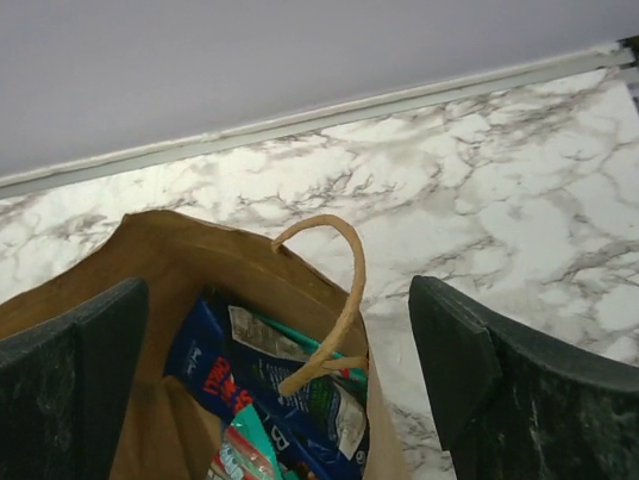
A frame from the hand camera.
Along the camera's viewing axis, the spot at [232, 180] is 0.61 m out.
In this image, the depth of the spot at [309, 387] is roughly 0.31 m.
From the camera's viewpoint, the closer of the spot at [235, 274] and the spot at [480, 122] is the spot at [235, 274].
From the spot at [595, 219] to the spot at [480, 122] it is 0.16 m.
